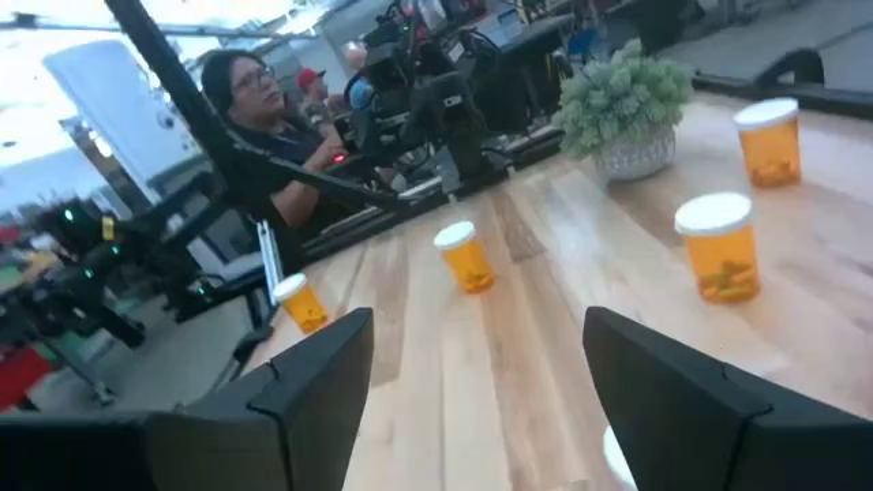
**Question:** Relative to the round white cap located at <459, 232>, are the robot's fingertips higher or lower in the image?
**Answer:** lower

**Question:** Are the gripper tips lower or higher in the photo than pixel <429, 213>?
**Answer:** lower

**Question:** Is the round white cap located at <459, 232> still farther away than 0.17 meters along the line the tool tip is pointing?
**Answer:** yep

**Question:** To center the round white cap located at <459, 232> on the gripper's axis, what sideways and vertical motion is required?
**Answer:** right 0.010 meters, down 0.088 meters

